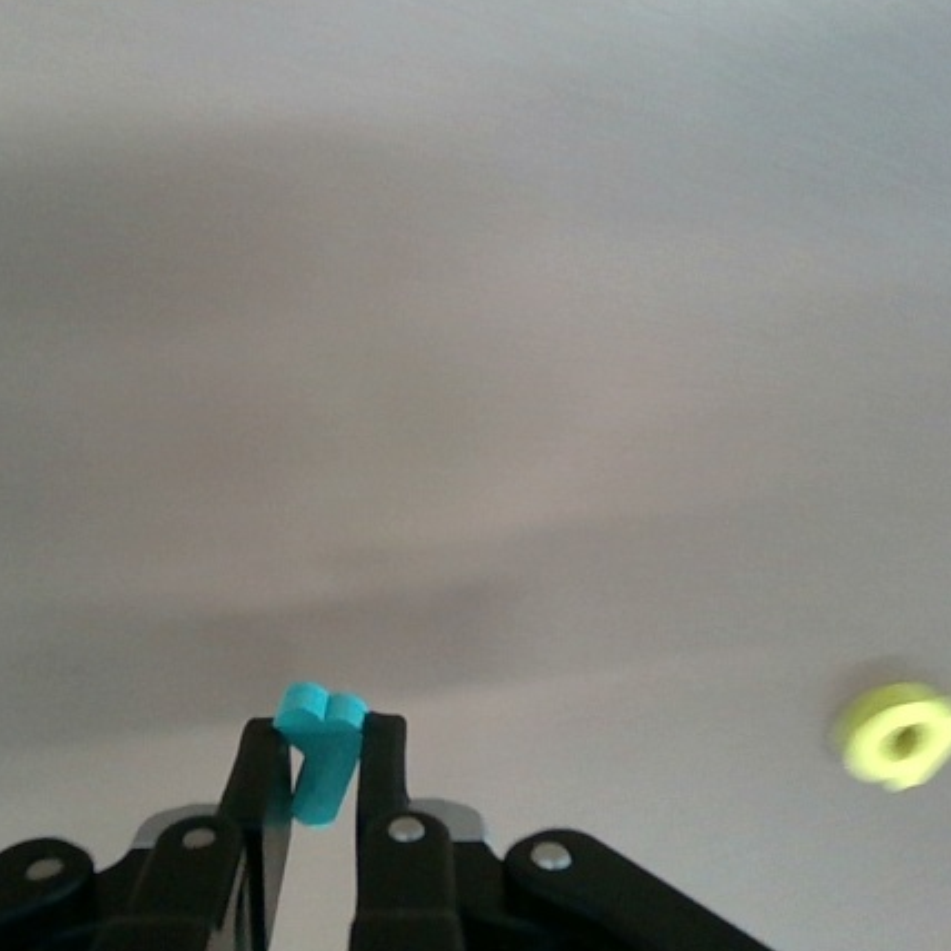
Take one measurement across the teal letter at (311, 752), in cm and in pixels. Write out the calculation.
Physical span: about 2.4 cm
Edges: (293, 817), (330, 691)
Apparent span = sqrt((330 - 293)^2 + (817 - 691)^2) = 131 px
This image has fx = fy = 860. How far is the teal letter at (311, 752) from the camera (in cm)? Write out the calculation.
Depth = focal length * physical span / apparent span = 860 * 2.4 / 131 = 15.8 cm
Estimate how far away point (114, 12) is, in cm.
14.2
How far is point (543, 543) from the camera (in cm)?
18.8
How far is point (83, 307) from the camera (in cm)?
16.0
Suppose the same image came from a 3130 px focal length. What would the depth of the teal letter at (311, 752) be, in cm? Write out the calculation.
Depth = focal length * physical span / apparent span = 3130 * 2.4 / 131 = 57.3 cm
